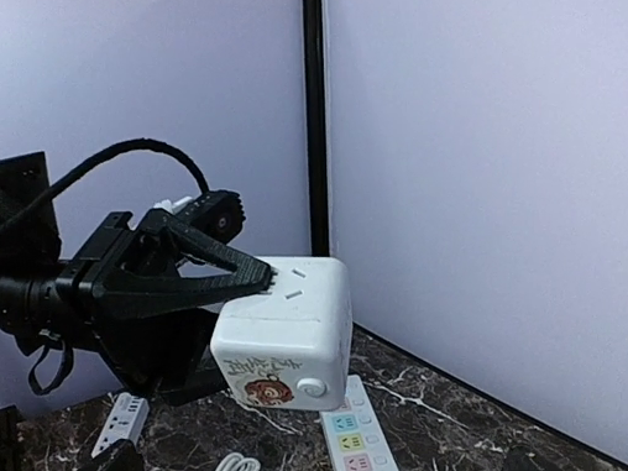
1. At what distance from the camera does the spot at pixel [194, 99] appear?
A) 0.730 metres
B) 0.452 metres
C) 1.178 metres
A)
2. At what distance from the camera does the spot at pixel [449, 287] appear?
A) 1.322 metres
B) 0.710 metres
B)
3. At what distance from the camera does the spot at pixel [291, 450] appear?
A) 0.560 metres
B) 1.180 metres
A)
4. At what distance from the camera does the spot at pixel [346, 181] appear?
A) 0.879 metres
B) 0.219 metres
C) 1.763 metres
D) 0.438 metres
A)
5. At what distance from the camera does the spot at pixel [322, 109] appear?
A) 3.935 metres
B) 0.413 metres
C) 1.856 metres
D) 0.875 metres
D)
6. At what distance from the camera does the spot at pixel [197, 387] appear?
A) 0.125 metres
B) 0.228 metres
B)
